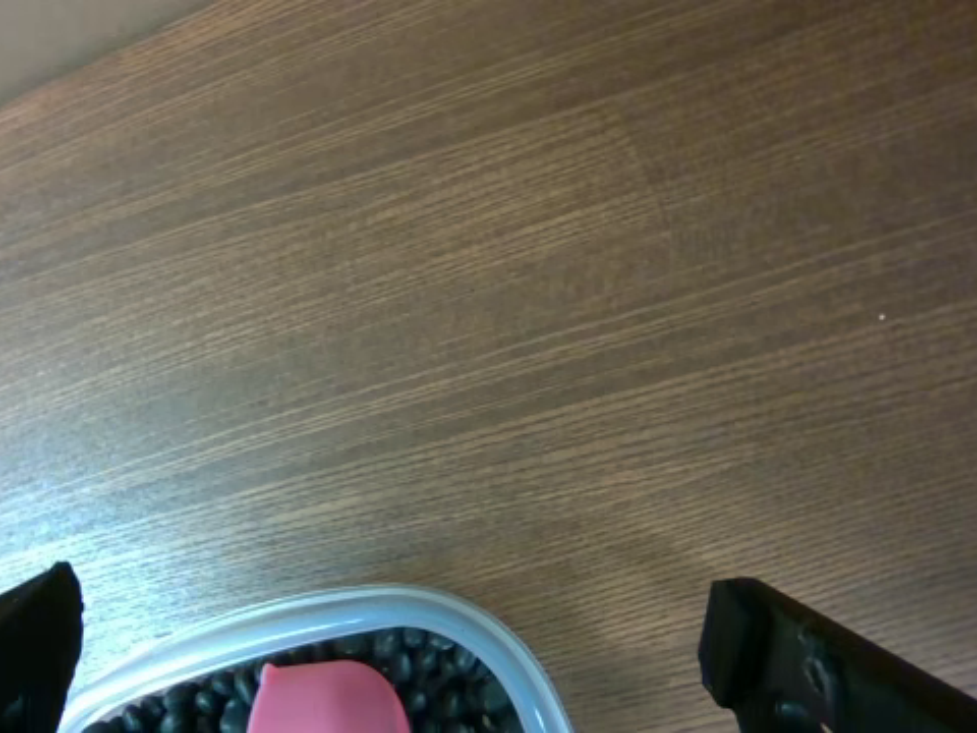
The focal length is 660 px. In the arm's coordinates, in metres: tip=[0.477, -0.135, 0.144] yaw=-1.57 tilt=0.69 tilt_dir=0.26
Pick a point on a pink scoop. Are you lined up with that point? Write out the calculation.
Pink scoop: pixel (316, 699)
Where the gripper would land, going straight down: (492, 556)
Offset right in the image ≈ -0.044 m
Offset up in the image ≈ -0.037 m
Image right, in the arm's axes = (cos(yaw), sin(yaw)) = (cos(-1.57), sin(-1.57)) = (0.001, -1.000)
Image up, in the arm's axes = (-sin(yaw), cos(yaw)) = (1.000, 0.001)
Move = offset right × image right + offset up × image up = -0.044 × (0.001, -1.000) + (-0.037) × (1.000, 0.001) = (-0.037, 0.044) m
New position = tip + move = (0.477, -0.135) + (-0.037, 0.044) = (0.440, -0.091) m
Distance to move = √((-0.037)² + 0.044²) = 0.057 m
Lined up (within 0.02 m)? 0.057 ≥ 0.02, so no
